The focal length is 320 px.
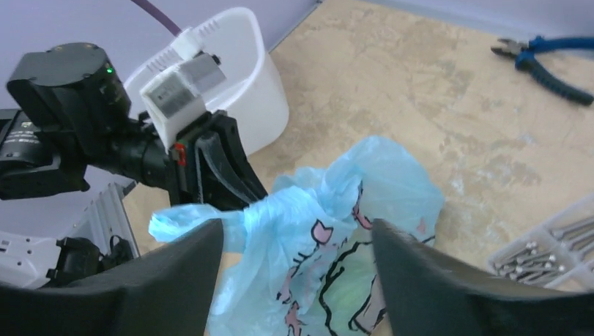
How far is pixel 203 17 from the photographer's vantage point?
2.304 feet

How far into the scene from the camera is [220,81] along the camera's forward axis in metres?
0.234

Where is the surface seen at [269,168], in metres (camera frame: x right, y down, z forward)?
(-0.050, 0.001, 0.575)

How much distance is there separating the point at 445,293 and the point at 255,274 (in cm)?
19.6

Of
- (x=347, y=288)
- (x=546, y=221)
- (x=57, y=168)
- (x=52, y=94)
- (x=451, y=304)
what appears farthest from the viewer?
(x=546, y=221)

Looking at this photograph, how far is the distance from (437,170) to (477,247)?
0.371 feet

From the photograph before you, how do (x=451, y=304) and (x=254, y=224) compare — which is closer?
(x=451, y=304)

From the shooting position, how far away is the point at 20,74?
23.1 centimetres

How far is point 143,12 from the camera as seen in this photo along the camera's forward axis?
0.635 meters

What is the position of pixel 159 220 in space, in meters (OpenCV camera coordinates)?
(-0.098, 0.037, 0.226)

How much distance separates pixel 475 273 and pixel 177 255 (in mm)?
83

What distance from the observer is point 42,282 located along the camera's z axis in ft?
1.473

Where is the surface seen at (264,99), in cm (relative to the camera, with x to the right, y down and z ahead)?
(-5.2, -11.1, 52.2)

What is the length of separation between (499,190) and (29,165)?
48.8 cm

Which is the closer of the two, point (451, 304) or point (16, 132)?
point (451, 304)

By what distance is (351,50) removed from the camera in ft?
2.067

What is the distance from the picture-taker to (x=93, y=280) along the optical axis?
0.073 metres

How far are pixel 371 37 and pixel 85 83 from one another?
530 mm

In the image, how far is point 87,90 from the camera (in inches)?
9.34

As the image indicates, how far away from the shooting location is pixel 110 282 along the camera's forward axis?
0.071 metres

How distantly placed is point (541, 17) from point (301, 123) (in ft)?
1.311

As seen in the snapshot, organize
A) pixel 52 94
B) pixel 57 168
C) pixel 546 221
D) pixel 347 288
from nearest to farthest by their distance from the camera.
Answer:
pixel 52 94
pixel 57 168
pixel 347 288
pixel 546 221

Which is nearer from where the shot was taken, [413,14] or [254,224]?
[254,224]
